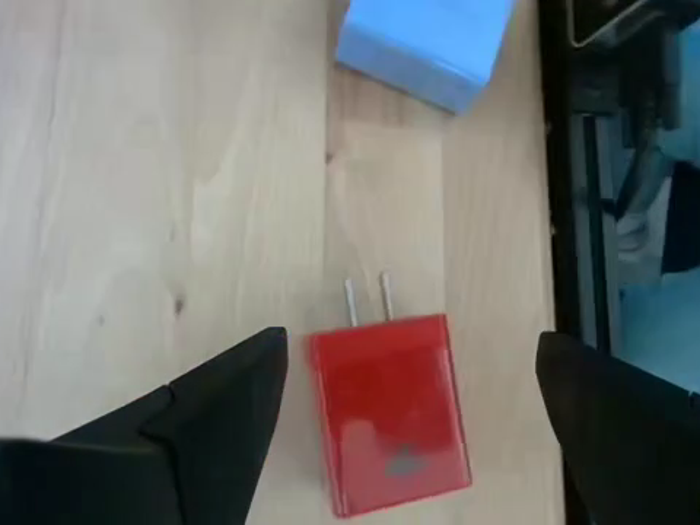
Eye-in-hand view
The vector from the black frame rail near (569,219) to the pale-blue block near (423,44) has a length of 9.4 cm.
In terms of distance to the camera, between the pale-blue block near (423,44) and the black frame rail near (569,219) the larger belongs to the black frame rail.
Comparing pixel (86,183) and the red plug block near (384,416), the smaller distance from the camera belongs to the red plug block near (384,416).
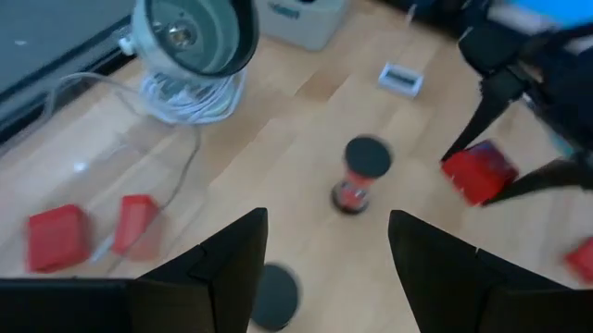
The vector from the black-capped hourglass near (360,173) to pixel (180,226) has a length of 21.0 cm.
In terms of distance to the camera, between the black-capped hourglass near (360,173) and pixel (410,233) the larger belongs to the black-capped hourglass near (360,173).
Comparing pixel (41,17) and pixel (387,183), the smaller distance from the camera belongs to pixel (387,183).
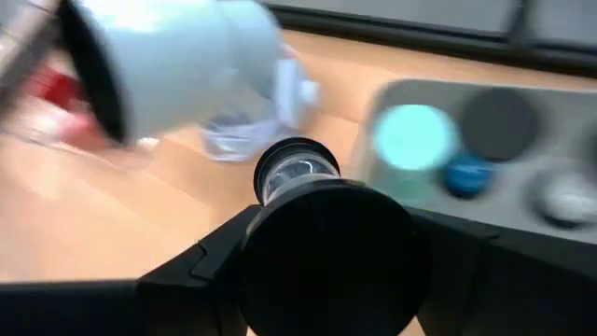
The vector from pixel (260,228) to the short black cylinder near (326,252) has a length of 1.6 cm.
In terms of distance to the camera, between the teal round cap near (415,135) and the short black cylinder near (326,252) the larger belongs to the teal round cap.
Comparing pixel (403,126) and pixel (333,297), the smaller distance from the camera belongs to pixel (333,297).
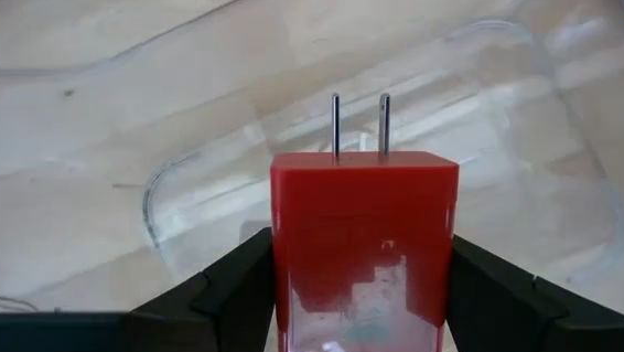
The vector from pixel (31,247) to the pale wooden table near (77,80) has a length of 9.3 cm.
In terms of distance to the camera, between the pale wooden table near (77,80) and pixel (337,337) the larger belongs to the pale wooden table near (77,80).
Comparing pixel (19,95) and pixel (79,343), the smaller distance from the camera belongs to pixel (79,343).
